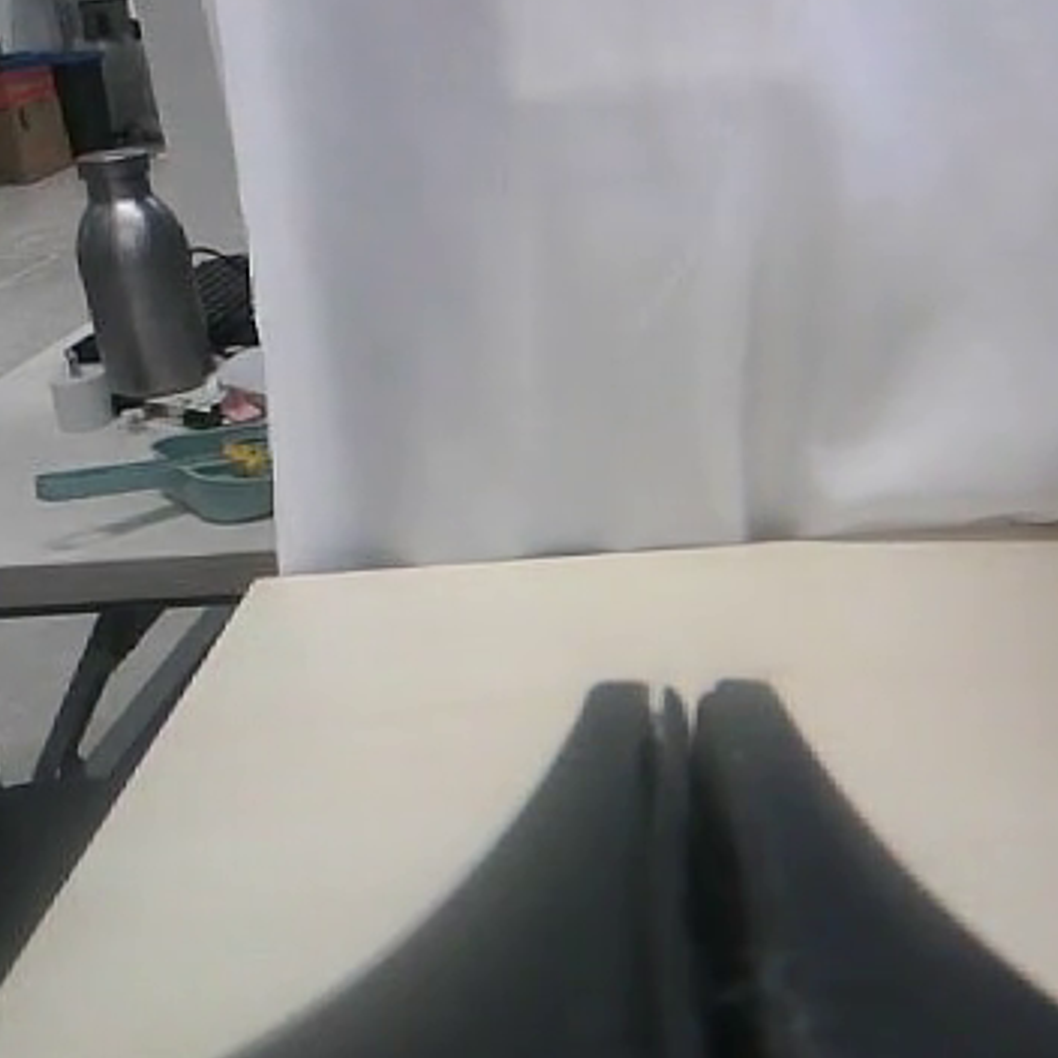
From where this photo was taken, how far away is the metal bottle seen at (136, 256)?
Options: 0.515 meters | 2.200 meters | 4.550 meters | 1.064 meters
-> 1.064 meters
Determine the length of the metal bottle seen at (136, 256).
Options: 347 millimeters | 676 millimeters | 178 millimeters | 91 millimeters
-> 178 millimeters
